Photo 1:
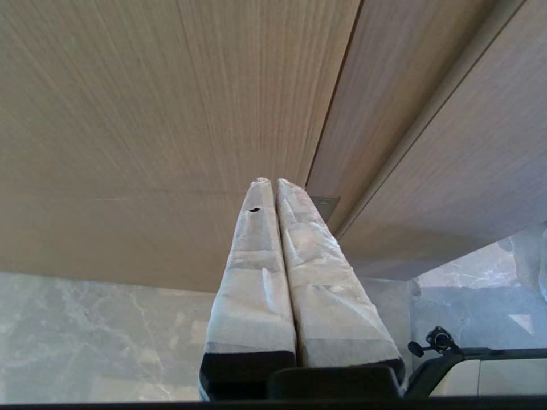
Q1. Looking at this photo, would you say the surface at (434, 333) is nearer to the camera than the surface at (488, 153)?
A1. No.

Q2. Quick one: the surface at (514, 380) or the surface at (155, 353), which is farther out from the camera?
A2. The surface at (155, 353).

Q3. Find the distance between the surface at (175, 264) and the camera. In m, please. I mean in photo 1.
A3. Roughly 0.546 m.

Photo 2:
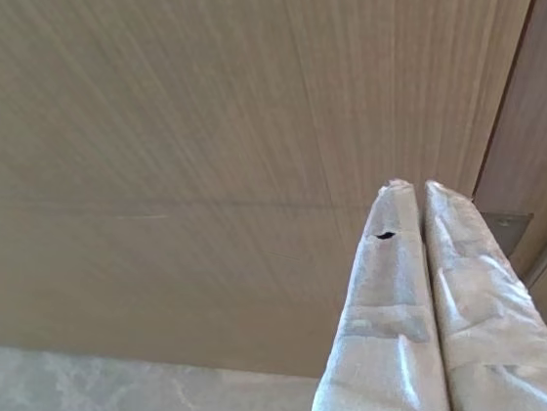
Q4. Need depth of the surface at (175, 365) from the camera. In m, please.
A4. Roughly 0.723 m.

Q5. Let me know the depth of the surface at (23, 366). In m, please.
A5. Roughly 0.753 m.

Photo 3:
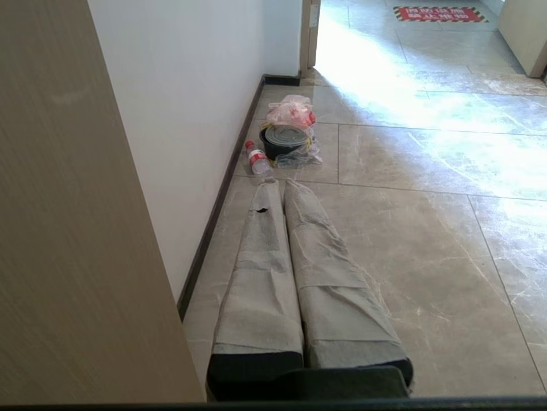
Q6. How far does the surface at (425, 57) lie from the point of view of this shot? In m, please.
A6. Roughly 2.124 m.

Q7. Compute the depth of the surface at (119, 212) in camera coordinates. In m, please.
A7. Roughly 0.221 m.

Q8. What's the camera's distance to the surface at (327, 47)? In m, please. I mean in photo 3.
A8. Roughly 2.260 m.

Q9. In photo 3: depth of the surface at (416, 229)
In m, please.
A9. Roughly 1.091 m.

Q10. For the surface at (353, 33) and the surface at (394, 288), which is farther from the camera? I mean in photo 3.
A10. The surface at (353, 33).

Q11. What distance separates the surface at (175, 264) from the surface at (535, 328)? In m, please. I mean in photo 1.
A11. Roughly 0.636 m.

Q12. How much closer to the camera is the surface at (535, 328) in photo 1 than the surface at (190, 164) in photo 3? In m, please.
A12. 0.161 m.

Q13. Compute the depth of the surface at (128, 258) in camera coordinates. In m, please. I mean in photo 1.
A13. Roughly 0.526 m.

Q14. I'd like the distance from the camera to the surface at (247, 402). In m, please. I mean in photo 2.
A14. Roughly 0.696 m.

